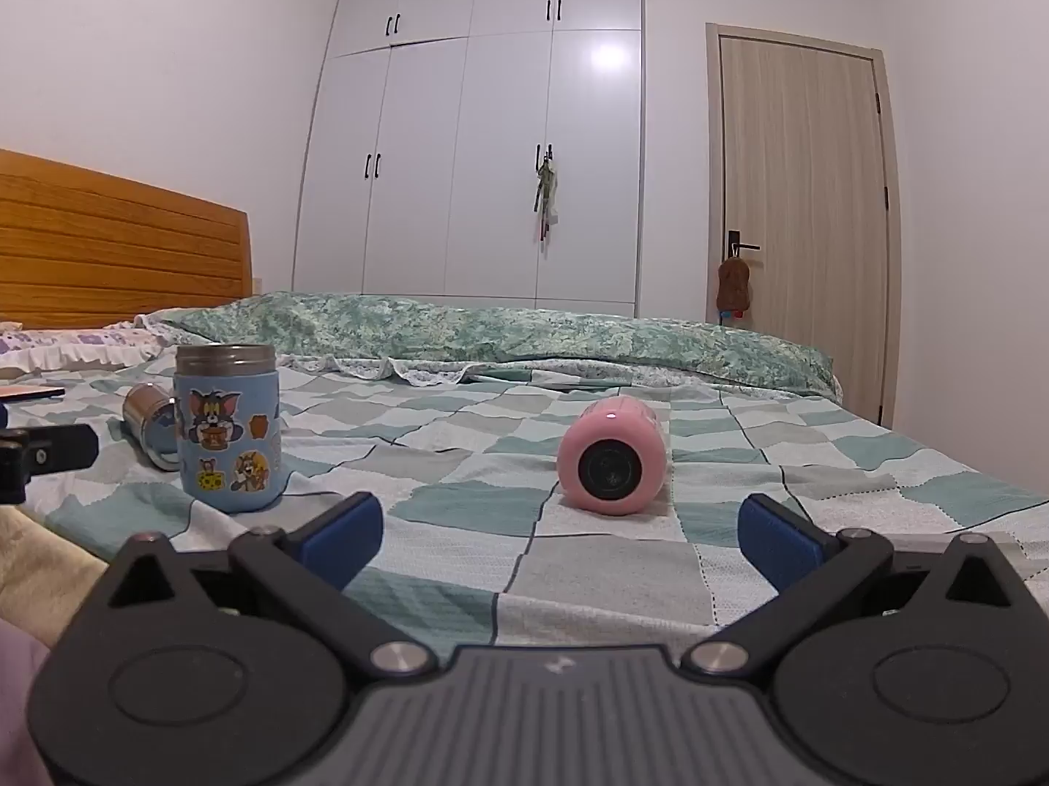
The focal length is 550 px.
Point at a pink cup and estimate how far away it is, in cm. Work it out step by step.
Location: (613, 456)
Opposite edges: (558, 455), (666, 455)
Size in pixels = 666 - 558 = 108 px
Physical size ~ 8.0 cm
Distance from the camera = focal length * physical size / size in pixels = 550 * 8.0 / 108 = 40.7 cm
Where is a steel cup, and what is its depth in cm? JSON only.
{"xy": [149, 427], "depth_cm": 37.3}
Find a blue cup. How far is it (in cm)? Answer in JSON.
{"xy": [228, 430], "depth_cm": 31.6}
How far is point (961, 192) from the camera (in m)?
1.652
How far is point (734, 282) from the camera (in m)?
2.267
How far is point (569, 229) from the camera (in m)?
2.388
